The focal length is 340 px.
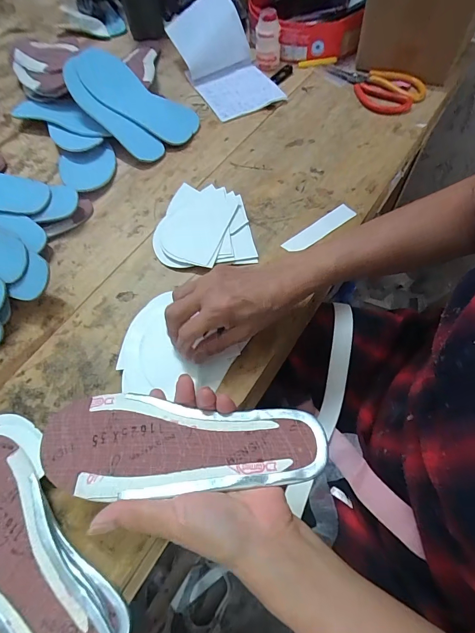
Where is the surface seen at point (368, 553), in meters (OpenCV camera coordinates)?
(0.131, 0.237, 0.345)

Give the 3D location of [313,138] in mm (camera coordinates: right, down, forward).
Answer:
(124, -288, 560)

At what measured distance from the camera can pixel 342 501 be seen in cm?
37.1

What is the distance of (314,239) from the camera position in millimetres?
460

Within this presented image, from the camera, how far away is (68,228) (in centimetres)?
48.9

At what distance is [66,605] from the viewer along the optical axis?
0.887 feet

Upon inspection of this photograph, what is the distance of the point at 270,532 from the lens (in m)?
0.232

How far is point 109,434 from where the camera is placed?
0.279 meters

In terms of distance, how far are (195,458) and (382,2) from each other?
72.4 cm

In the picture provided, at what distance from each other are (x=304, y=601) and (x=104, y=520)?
0.139m

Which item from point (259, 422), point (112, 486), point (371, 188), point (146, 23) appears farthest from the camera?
point (146, 23)

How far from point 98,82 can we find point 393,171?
0.481 metres

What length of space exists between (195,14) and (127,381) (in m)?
0.717

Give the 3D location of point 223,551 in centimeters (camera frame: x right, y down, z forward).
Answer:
(-0.9, 15.1, 22.2)

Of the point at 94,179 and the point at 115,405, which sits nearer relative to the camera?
the point at 115,405

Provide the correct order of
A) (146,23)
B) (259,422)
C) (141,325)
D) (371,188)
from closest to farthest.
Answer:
(259,422) < (141,325) < (371,188) < (146,23)

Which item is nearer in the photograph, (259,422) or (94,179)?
(259,422)

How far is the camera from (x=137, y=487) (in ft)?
0.838

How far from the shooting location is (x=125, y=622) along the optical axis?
28.0 cm

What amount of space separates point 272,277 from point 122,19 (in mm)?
794

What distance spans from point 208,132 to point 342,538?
0.611 meters

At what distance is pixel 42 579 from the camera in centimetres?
27.8
